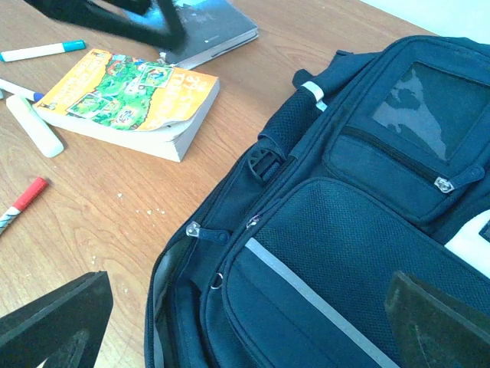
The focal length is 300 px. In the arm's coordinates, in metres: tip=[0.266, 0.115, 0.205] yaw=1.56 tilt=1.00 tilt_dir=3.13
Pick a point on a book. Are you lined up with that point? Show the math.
Book: at (142, 105)
Spot straight below the gripper: (247, 331)
Error right in the picture: about -0.134 m
Error up in the picture: about 0.252 m
Picture right, in the arm's axes = (cos(yaw), sin(yaw)) = (cos(1.56), sin(1.56)) = (0.011, 1.000)
Picture up, in the arm's axes = (-sin(yaw), cos(yaw)) = (-1.000, 0.011)
Move = error right * picture right + error up * picture up = -0.134 * (0.011, 1.000) + 0.252 * (-1.000, 0.011) = (-0.253, -0.131) m
New position = tip + move = (0.266, 0.115) + (-0.253, -0.131) = (0.013, -0.016) m
Distance to move = sqrt((-0.253)^2 + (-0.131)^2) = 0.285 m
Lined up (within 0.02 m)? 0.285 >= 0.02, so no
